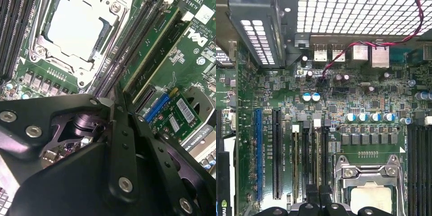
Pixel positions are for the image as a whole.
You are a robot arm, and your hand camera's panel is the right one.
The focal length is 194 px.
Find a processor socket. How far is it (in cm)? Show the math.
Location: (372, 194)
Edges: (333, 186), (403, 186)
Size in pixels = 403 − 333 = 70 px
Actual size ≈ 7.4 cm
Distance = focal length × actual size / size in pixels = 194 × 7.4 / 70 = 20.5 cm
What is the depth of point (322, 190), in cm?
13.3
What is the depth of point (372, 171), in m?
0.200
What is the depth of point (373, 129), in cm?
20.5
